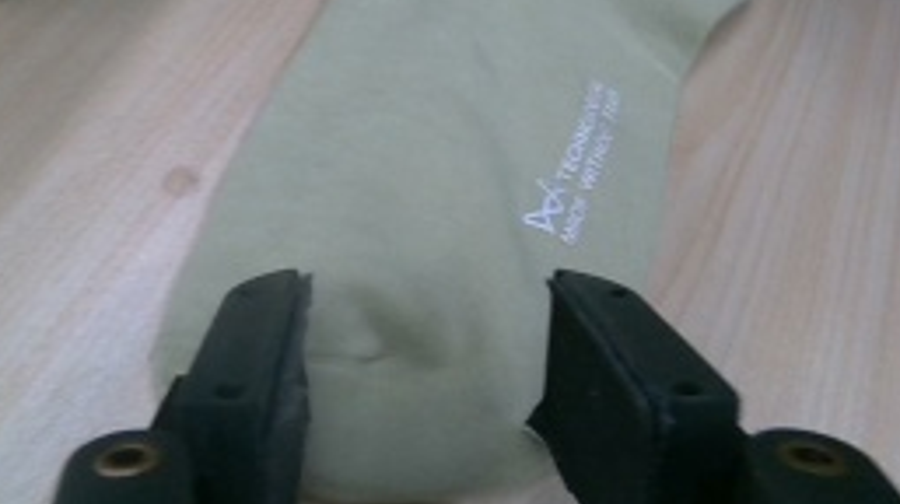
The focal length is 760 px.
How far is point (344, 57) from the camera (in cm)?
14.8
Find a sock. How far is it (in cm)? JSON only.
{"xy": [450, 169], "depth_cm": 14.1}
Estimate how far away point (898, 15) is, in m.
0.194
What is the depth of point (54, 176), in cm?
12.5
